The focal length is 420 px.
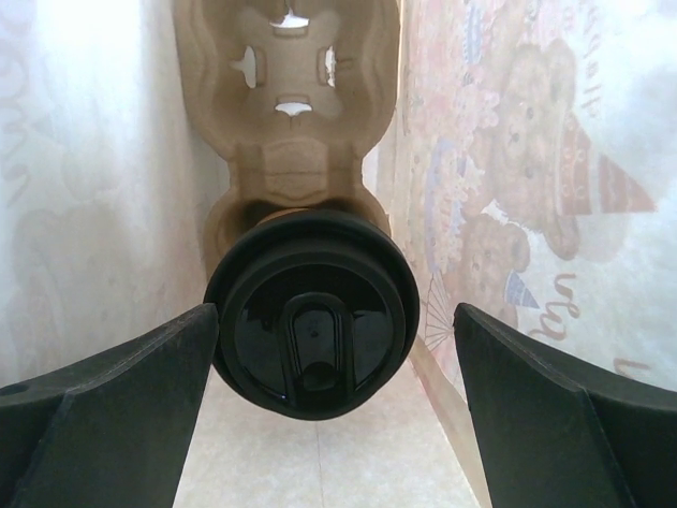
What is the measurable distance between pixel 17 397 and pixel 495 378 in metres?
0.103

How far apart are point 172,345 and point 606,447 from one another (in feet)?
0.317

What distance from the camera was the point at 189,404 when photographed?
0.401 ft

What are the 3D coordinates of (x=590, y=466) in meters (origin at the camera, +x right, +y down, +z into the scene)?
(0.042, 0.035, 0.069)

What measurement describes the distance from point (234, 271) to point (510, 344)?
0.361ft

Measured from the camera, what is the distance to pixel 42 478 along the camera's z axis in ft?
0.207

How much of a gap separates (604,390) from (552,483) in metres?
0.022

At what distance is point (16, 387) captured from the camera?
7.5 cm

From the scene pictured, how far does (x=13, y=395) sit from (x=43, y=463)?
0.046 ft

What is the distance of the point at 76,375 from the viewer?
83 millimetres

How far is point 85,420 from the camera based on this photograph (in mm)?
72

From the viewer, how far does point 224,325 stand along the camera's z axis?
16.2cm

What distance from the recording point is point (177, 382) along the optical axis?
11.3cm

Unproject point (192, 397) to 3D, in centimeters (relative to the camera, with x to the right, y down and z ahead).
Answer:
(-4.3, 4.3, 12.4)

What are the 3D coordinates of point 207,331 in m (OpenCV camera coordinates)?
(-0.043, 0.026, 0.138)

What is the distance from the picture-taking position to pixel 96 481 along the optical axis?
2.98 inches

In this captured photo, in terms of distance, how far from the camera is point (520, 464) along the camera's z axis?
0.095 m
